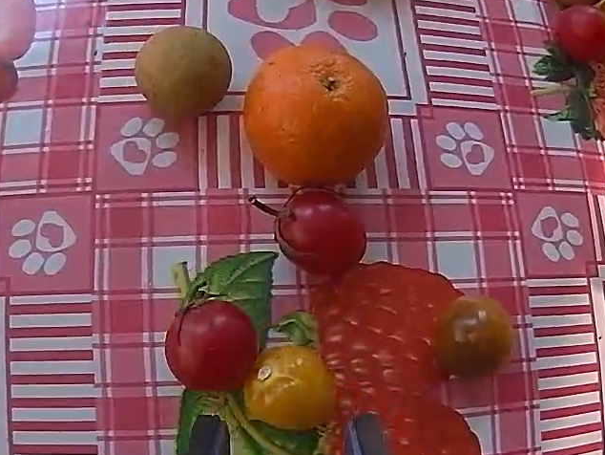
If this photo were mirrored horizontally, would the yellow cherry tomato at (288, 393) appear to the right or left of the brown round fruit at (182, 74)? Return JSON. Answer: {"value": "left"}
Starting at the brown round fruit at (182, 74) in the picture, which horizontal direction leads toward the yellow cherry tomato at (288, 393), right or left? Return JSON. Answer: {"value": "right"}
If the image is covered over from the bottom upward, is the brown round fruit at (182, 74) hidden before the yellow cherry tomato at (288, 393)? Return JSON. Answer: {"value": "no"}
